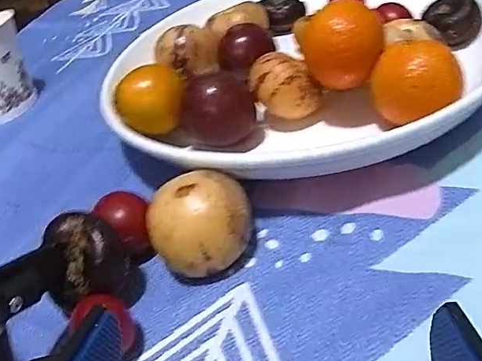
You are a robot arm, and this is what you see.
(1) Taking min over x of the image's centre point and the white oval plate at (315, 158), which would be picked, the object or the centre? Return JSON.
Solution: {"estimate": "the centre"}
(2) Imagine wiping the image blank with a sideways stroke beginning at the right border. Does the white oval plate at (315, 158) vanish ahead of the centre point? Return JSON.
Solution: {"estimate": "yes"}
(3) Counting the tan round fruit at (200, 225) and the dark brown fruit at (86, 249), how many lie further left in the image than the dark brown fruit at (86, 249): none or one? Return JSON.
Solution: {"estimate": "none"}
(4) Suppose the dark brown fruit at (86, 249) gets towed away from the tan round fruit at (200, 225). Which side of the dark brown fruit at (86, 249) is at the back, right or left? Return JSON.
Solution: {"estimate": "right"}
